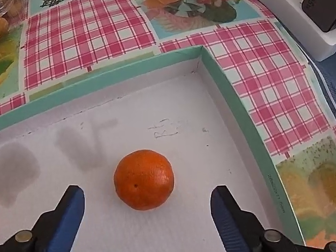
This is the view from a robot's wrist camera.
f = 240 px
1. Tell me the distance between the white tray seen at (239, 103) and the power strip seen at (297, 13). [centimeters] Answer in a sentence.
The power strip seen at (297, 13) lies at a distance from the white tray seen at (239, 103) of about 14.9 cm.
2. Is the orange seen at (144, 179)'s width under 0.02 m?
No
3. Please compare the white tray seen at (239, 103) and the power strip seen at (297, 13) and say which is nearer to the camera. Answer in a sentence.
Between the white tray seen at (239, 103) and the power strip seen at (297, 13), the one more in the foreground is the white tray.
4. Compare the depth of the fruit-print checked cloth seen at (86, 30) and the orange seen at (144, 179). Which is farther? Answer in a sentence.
Depth comparison of the fruit-print checked cloth seen at (86, 30) and the orange seen at (144, 179): the farther is the fruit-print checked cloth.
